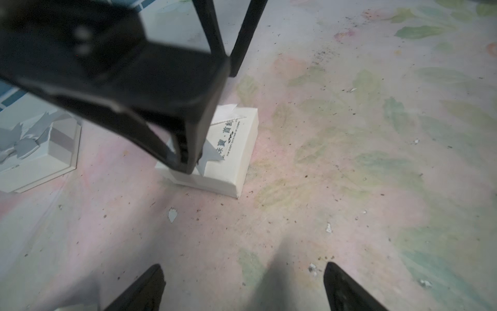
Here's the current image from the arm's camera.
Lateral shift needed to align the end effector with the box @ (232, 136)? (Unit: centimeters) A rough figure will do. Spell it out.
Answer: left one centimetre
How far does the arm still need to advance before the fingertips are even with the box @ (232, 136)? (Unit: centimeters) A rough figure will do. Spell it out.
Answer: seven centimetres
